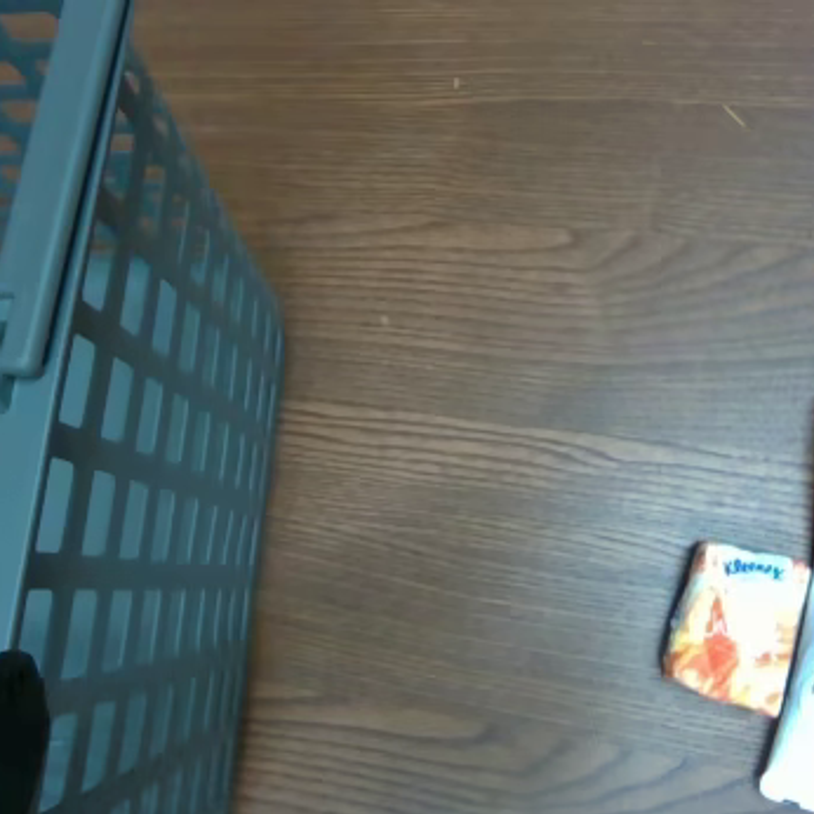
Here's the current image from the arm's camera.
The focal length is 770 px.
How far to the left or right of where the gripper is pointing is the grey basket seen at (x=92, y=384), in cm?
10.7 centimeters to the left
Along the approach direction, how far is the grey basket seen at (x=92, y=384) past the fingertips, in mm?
148 millimeters
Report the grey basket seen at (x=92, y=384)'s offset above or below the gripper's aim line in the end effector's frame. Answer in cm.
2.1 centimeters down
